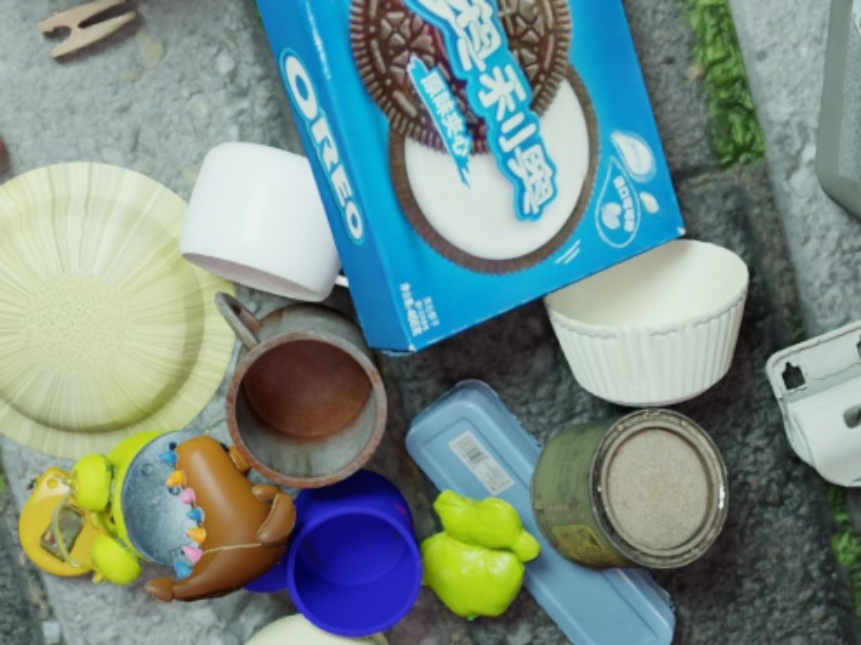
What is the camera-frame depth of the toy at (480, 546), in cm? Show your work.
Edge pixels: (478, 499), (478, 618)
Physical size across the view ≈ 7.2 cm
Size in pixels = 618 − 499 = 119 px
Focal length ≈ 1600 px
Distance from the camera = focal length × physical size ÷ size in pixels = 1600 × 7.2 ÷ 119 = 96.8 cm
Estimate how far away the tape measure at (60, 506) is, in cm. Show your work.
Edge pixels: (58, 467), (58, 577)
Physical size across the view ≈ 6.8 cm
Size in pixels = 577 − 467 = 110 px
Distance from the camera = focal length × physical size ÷ size in pixels = 1600 × 6.8 ÷ 110 = 98.9 cm
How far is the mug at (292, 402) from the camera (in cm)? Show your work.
Edge pixels: (302, 304), (302, 488)
Physical size across the view ≈ 10.7 cm
Size in pixels = 488 − 304 = 184 px
Distance from the camera = focal length × physical size ÷ size in pixels = 1600 × 10.7 ÷ 184 = 93.0 cm
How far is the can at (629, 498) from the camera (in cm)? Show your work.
Edge pixels: (530, 488), (728, 488)
Physical size across the view ≈ 11.4 cm
Size in pixels = 728 − 530 = 198 px
Distance from the camera = focal length × physical size ÷ size in pixels = 1600 × 11.4 ÷ 198 = 92.1 cm
